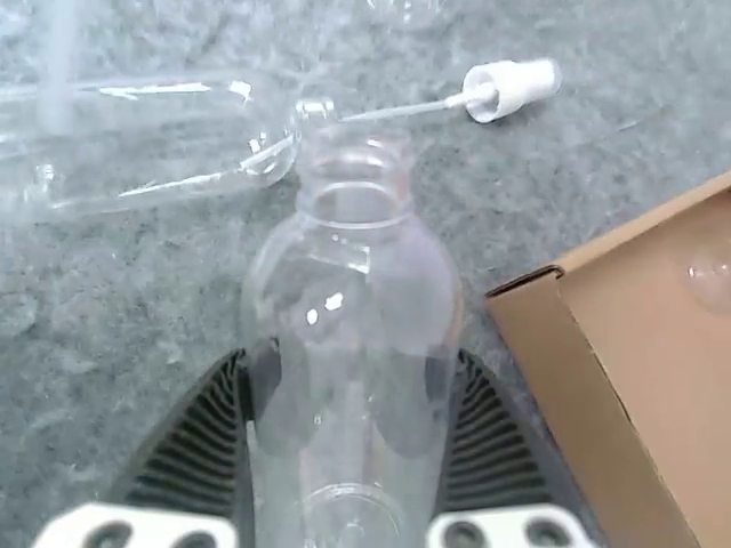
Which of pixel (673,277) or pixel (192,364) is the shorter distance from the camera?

I'd say pixel (192,364).

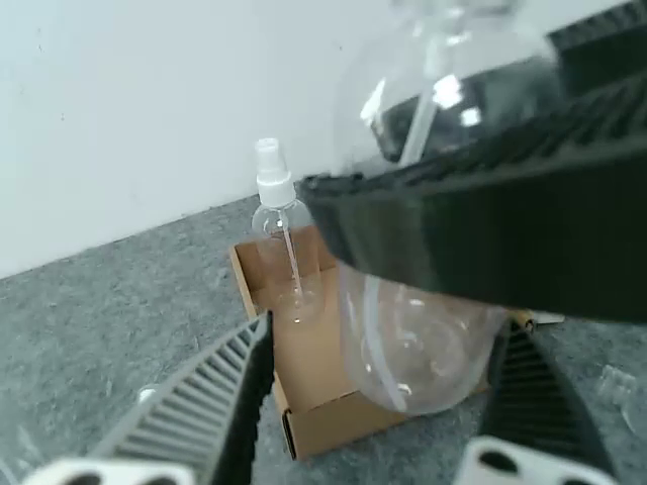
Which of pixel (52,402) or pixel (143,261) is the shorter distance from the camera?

I'd say pixel (52,402).

